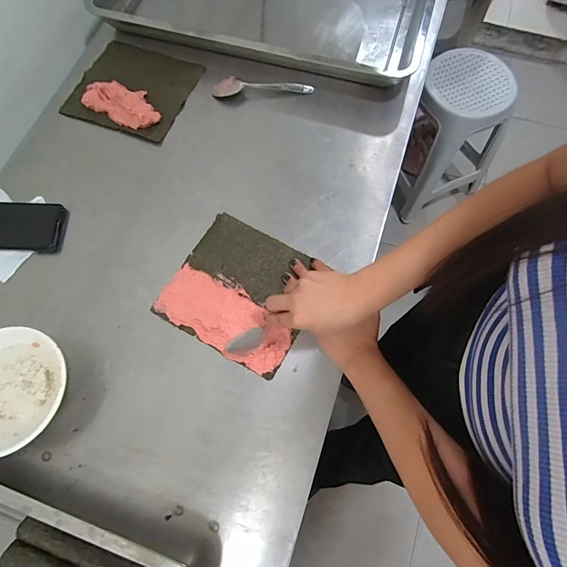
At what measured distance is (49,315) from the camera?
0.476 meters

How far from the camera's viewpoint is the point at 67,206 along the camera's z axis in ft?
1.749

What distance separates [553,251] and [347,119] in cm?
49.5

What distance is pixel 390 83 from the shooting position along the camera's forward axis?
578 millimetres

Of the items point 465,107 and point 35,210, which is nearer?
point 35,210

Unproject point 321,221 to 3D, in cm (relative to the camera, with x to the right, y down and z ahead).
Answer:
(5.8, -9.2, 51.5)

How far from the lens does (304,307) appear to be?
0.370 metres

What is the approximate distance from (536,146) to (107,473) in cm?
198.9

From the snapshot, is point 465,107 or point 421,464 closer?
point 421,464

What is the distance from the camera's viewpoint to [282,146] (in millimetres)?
558

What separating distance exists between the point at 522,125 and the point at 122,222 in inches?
69.21

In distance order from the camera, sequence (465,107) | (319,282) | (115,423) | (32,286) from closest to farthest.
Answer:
(319,282) < (115,423) < (32,286) < (465,107)

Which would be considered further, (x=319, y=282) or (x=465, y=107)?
(x=465, y=107)

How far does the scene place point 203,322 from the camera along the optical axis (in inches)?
18.15

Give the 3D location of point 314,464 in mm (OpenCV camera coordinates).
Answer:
(37, 217, 405)

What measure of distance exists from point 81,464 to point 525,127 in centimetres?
195.5

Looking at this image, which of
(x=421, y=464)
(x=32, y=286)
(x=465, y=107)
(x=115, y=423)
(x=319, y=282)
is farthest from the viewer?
(x=465, y=107)

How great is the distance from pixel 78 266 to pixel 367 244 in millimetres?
424

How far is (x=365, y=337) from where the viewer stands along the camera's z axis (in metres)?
0.428

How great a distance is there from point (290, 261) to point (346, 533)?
3.311 feet

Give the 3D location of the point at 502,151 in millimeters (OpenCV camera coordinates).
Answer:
(1025, -616, 1603)

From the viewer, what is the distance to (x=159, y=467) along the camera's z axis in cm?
40.8

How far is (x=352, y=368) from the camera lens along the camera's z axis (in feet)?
1.344
